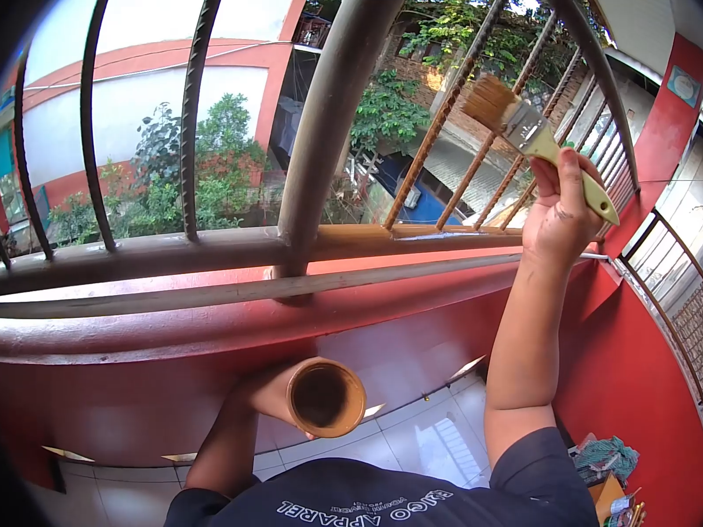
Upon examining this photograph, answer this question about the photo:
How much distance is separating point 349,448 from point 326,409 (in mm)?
1226

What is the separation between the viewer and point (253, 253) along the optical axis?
27.2cm

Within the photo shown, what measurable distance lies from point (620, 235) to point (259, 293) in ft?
6.522

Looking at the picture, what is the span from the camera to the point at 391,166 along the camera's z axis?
23.339ft

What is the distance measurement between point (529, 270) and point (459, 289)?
0.204 meters

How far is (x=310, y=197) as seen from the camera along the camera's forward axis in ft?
0.830

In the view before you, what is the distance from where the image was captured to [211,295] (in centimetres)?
26.4

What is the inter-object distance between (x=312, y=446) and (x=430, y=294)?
48.98 inches

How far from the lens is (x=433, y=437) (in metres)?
1.441

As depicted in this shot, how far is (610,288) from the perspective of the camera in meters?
0.964

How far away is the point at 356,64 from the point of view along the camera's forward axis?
0.166 m

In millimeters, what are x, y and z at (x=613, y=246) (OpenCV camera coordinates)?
(1669, -125, 1119)

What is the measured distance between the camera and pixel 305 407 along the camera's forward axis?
12.04 inches

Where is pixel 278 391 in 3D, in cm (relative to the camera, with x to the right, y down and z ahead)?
(-8.9, 15.1, 28.9)

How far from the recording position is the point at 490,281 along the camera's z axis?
458 millimetres

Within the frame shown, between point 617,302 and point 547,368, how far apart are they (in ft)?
5.489

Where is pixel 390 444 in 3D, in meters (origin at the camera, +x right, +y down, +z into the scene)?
(0.201, 1.030, 1.277)
